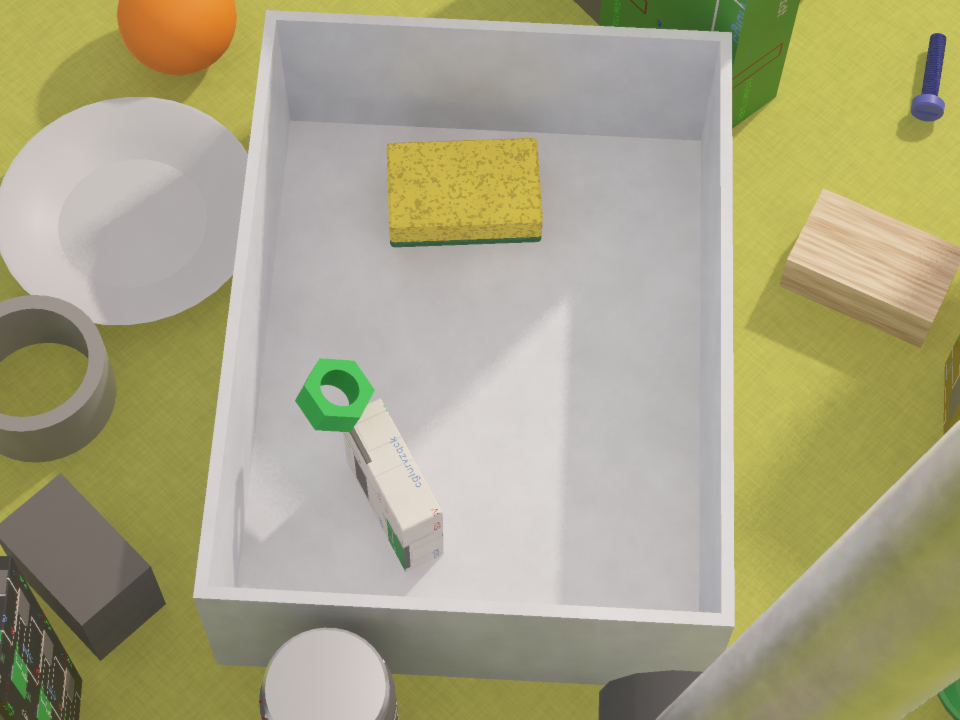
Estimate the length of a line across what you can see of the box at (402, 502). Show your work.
Actual size ≈ 10.0 cm
Opposite edges: (359, 420), (432, 558)
Size in pixels = √((432 − 359)² + (558 − 420)²) = 156 px
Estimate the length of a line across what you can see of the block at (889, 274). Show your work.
Actual size ≈ 10.1 cm
Opposite edges: (799, 235), (942, 298)
Size in pixels = √((942 − 799)² + (298 − 235)²) = 156 px
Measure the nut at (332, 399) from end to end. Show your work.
Actual size ≈ 4.8 cm
Opposite edges: (316, 429), (354, 361)
Size in pixels = √((354 − 316)² + (429 − 361)²) = 78 px
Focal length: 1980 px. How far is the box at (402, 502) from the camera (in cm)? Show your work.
Depth = focal length × actual size / size in pixels = 1980 × 10.0 / 156 = 126.9 cm
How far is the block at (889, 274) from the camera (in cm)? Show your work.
Depth = focal length × actual size / size in pixels = 1980 × 10.1 / 156 = 128.2 cm
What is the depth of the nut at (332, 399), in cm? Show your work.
Depth = focal length × actual size / size in pixels = 1980 × 4.8 / 78 = 121.8 cm
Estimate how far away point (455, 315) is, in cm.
130.8
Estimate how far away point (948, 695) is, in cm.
118.6
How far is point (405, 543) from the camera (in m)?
1.18
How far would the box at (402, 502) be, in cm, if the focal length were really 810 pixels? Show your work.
Depth = focal length × actual size / size in pixels = 810 × 10.0 / 156 = 51.9 cm
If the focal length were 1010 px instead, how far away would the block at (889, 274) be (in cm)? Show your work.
Depth = focal length × actual size / size in pixels = 1010 × 10.1 / 156 = 65.4 cm
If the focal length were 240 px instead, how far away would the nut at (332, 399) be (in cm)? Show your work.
Depth = focal length × actual size / size in pixels = 240 × 4.8 / 78 = 14.8 cm
